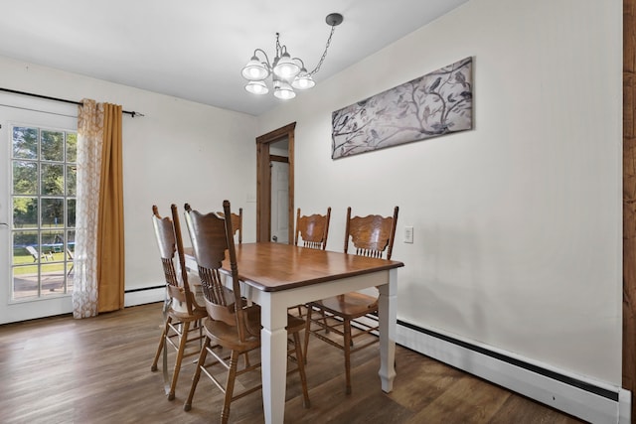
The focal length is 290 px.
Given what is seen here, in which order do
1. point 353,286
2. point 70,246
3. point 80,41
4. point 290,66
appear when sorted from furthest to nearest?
point 70,246 > point 80,41 > point 290,66 > point 353,286

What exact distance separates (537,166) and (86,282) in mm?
3885

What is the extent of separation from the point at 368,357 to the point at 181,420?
1251 millimetres

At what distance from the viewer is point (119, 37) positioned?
2.35 m

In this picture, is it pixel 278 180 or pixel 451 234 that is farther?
pixel 278 180

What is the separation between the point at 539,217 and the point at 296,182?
8.04ft

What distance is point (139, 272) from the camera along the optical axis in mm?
3346

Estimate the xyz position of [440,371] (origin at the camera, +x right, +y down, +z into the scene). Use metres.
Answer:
(0.82, 1.06, 1.94)

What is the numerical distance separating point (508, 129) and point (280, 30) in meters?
1.77

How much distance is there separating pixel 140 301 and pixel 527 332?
3630mm

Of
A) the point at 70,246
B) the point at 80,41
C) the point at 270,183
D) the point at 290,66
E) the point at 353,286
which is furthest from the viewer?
the point at 270,183

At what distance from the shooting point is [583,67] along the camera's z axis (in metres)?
1.50

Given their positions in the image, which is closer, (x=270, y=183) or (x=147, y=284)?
(x=147, y=284)

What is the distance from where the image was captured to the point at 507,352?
1762 mm

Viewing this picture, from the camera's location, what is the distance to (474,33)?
193 centimetres

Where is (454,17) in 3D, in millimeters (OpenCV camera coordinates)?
(951, -1356, 2031)

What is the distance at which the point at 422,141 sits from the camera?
2.21 metres

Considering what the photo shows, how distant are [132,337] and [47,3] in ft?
8.28

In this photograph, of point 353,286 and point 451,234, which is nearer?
point 353,286

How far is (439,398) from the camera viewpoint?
1651mm

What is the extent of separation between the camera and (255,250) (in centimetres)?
227

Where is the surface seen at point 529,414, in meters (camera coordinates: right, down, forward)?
(1.10, 1.05, 1.52)

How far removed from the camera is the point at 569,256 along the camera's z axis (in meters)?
1.54
